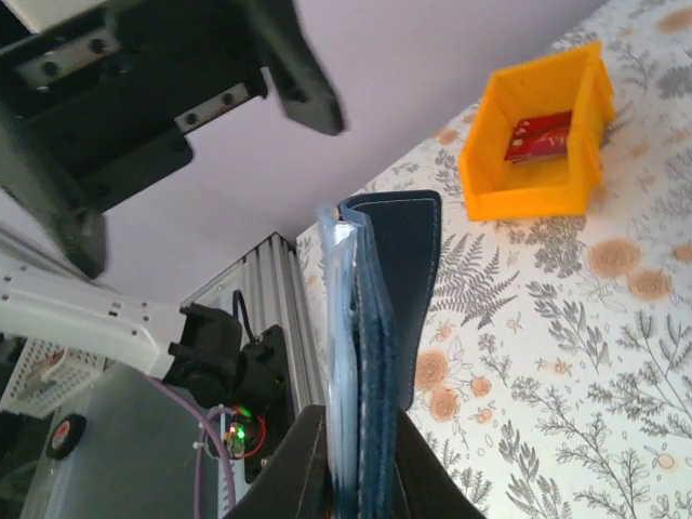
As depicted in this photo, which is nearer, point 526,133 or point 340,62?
point 526,133

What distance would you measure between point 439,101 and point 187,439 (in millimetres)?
599

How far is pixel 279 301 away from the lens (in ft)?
2.22

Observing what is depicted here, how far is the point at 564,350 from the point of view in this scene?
38.5 cm

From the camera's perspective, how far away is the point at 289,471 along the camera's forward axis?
6.4 cm

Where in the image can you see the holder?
(376, 325)

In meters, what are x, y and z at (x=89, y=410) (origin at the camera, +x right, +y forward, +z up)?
(-0.459, 0.825, -0.269)

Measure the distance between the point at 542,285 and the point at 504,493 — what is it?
0.19 metres

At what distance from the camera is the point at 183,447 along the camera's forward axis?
0.61 meters

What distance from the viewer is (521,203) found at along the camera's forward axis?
460 mm

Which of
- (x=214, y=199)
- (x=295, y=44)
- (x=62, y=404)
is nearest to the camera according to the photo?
(x=295, y=44)

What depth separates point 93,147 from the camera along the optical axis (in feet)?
0.66

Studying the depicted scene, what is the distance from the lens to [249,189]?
734mm

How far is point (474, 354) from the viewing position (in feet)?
1.43

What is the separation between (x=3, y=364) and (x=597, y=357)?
2.30m

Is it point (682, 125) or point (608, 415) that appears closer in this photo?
point (608, 415)

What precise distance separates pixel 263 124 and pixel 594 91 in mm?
427

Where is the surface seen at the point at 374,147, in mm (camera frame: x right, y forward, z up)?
(45, 728, 175)
